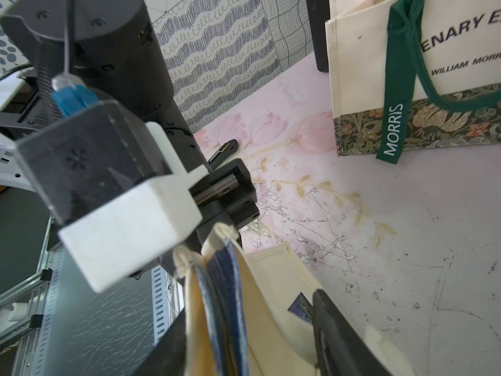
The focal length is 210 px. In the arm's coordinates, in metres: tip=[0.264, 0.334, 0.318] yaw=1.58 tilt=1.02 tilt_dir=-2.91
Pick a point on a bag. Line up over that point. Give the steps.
Bag: at (472, 46)
Going straight down, the gripper lands at: (320, 309)
Offset right in the picture ~ 0.237 m
Offset up in the picture ~ 0.265 m
Picture right, in the arm's axes = (cos(yaw), sin(yaw)) = (cos(1.58), sin(1.58)) = (-0.009, 1.000)
Picture up, in the arm's axes = (-sin(yaw), cos(yaw)) = (-1.000, -0.009)
Move = offset right * picture right + offset up * picture up = 0.237 * (-0.009, 1.000) + 0.265 * (-1.000, -0.009) = (-0.267, 0.235) m
Goal = tip + move = (0.264, 0.334) + (-0.267, 0.235) = (-0.003, 0.569) m
Distance to move = sqrt((-0.267)**2 + 0.235**2) = 0.356 m
Lined up before the move (within 0.02 m)? 0.356 >= 0.02, so no
